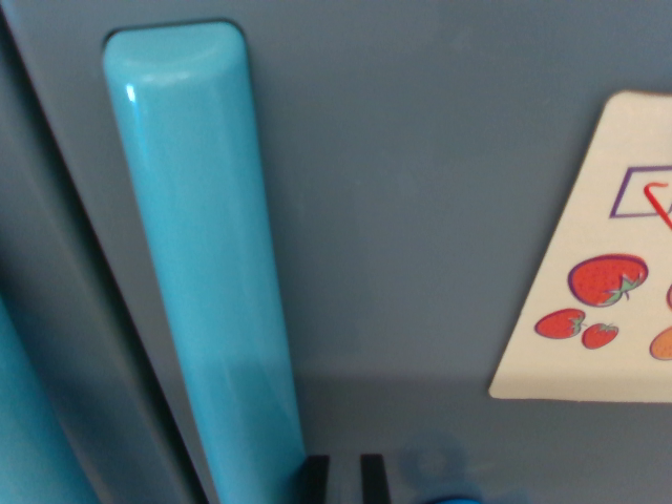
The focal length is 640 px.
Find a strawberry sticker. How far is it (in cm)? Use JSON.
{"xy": [561, 324], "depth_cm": 15.1}
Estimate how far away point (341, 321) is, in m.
0.14
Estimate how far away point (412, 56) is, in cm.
11.0
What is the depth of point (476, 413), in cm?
16.9
